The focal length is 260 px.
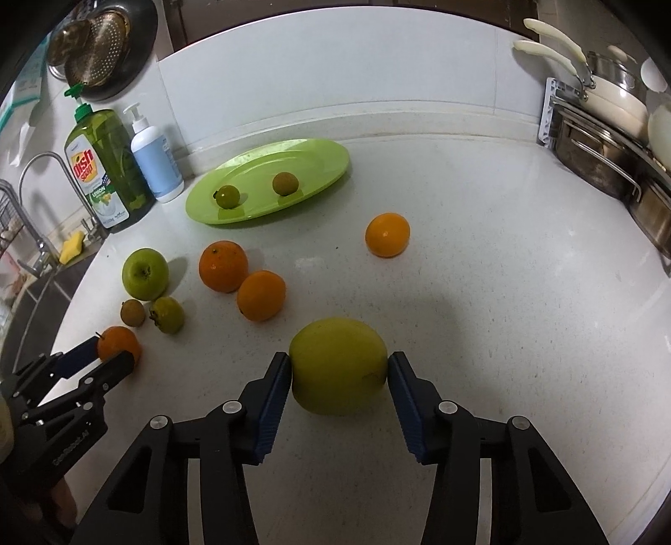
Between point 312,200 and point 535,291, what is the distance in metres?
0.236

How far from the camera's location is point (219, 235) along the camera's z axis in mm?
253

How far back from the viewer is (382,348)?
4.57 inches

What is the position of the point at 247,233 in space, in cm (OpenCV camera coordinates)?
(-9.3, -5.5, 24.7)

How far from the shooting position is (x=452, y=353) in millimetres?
145

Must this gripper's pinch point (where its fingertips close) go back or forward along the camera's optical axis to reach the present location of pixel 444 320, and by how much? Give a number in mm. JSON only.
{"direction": "forward", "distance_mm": 31}

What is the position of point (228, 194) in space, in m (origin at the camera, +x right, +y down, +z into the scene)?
(-0.125, -0.106, 0.261)

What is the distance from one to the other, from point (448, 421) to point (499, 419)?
0.268ft

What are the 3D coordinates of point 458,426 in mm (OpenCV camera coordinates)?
(36, 42, 64)

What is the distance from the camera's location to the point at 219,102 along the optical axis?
1.026 ft

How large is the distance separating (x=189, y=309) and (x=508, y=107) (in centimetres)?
61.7

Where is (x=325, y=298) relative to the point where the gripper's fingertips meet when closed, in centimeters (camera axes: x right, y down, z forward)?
(-1.1, -2.9, 5.5)

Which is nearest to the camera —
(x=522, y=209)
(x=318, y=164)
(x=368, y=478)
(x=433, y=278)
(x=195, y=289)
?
(x=368, y=478)

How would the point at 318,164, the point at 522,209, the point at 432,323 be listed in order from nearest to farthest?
1. the point at 432,323
2. the point at 522,209
3. the point at 318,164

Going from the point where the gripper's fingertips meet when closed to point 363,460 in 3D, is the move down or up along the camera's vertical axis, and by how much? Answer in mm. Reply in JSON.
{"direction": "down", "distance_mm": 54}

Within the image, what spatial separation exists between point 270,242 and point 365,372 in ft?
0.547

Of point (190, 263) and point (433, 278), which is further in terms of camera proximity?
point (190, 263)

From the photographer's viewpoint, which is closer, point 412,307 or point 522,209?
point 412,307

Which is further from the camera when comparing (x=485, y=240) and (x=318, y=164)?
(x=318, y=164)

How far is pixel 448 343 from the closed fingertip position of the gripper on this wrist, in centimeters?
7.1

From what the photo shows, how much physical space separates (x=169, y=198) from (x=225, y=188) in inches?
6.89

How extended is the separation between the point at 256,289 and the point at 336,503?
0.445ft

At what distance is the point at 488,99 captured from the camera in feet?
1.089

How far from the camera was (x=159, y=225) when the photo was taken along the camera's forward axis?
30.1 centimetres

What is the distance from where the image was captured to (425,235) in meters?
0.213

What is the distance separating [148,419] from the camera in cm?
13.2

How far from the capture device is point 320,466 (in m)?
0.113
